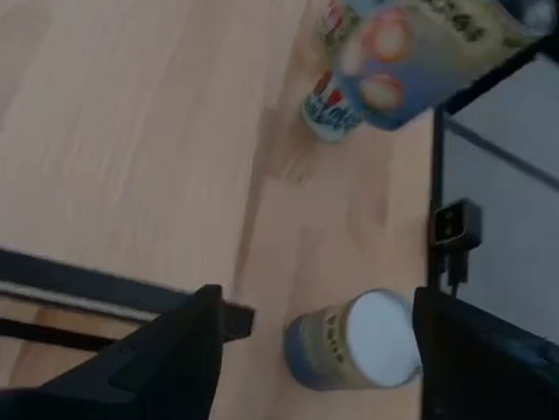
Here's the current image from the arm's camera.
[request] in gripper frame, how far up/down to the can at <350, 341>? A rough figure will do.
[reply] Down 12 cm.
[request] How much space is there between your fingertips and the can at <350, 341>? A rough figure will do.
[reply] 20 cm.
